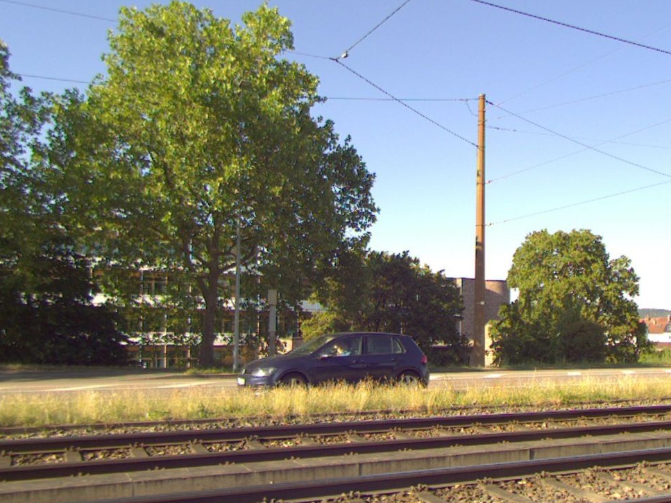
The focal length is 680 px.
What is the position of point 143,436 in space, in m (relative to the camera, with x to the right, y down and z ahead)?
(-2.18, 2.02, 7.76)

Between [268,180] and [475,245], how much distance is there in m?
9.85

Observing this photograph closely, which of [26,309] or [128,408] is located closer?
[128,408]

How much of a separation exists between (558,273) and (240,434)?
4296cm

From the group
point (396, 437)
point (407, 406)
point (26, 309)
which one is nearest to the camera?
point (396, 437)

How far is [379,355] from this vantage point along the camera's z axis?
47.4 feet

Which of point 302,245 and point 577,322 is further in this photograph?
point 577,322

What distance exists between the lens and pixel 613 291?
161ft

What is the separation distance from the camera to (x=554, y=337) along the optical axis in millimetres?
34221

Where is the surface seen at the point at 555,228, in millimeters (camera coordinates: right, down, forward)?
(16192, -1613, 49730)

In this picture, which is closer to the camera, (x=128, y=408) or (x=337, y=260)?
(x=128, y=408)

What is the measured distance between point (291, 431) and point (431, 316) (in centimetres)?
3115

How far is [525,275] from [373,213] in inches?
888

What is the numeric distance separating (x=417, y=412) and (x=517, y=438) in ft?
7.66

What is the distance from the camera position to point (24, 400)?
909 centimetres

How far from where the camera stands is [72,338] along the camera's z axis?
27.1m

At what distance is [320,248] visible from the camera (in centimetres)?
3064

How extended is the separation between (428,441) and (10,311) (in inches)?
894

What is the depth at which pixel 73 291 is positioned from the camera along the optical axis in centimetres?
2702

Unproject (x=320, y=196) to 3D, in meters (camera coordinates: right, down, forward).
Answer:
(-0.55, -1.97, 26.29)

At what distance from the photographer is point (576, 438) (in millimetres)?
7302

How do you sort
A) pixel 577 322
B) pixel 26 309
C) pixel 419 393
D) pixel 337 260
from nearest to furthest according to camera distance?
pixel 419 393 < pixel 26 309 < pixel 337 260 < pixel 577 322

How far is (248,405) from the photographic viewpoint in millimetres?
9996
